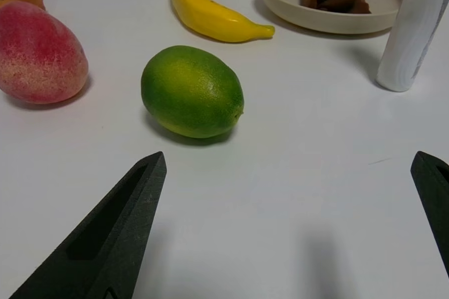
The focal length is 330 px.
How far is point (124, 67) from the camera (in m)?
0.33
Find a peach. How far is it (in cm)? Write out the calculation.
Position in the image: (34, 60)
Opposite edges: (8, 95), (57, 20)
Apparent span = √((57 − 8)² + (95 − 20)²) = 90 px
True span ≈ 7.1 cm
Depth = focal length × true span / apparent span = 330 × 7.1 / 90 = 26.0 cm
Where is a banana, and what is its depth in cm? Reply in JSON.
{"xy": [207, 17], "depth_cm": 36.7}
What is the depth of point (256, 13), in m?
0.46
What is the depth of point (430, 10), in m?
0.27
